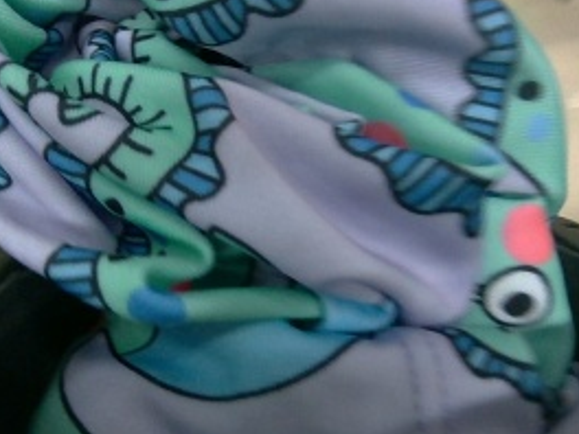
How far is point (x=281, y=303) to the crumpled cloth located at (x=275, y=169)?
1.7 cm

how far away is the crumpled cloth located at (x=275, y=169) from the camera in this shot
5.8 cm

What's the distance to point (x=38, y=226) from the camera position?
6.1 cm

